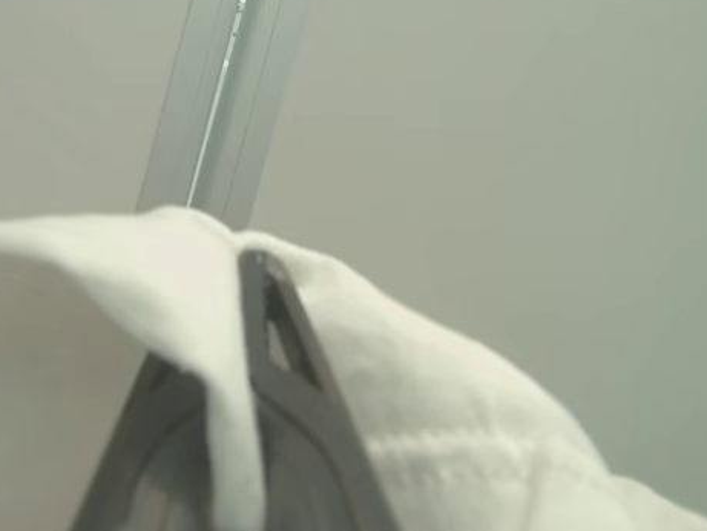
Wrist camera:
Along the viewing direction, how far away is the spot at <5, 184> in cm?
41.8cm
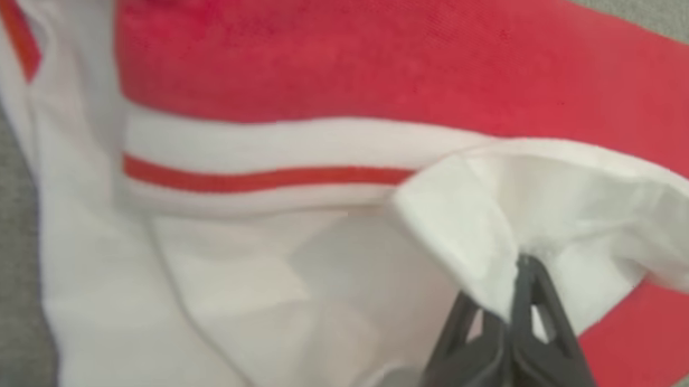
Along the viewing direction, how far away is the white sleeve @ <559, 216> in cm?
10.8cm
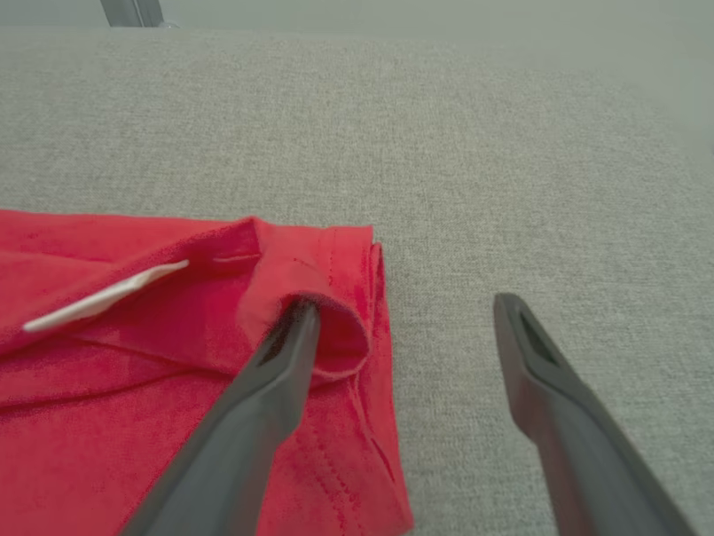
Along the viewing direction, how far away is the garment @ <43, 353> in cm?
12.9cm
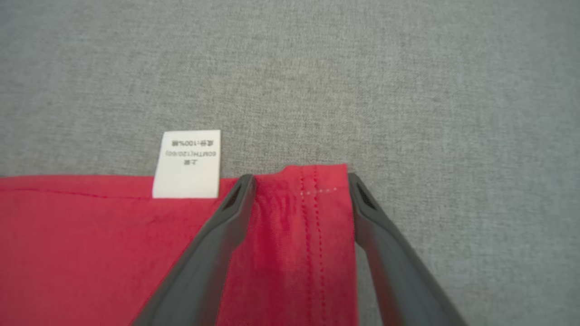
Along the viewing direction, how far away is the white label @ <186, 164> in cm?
9.0cm
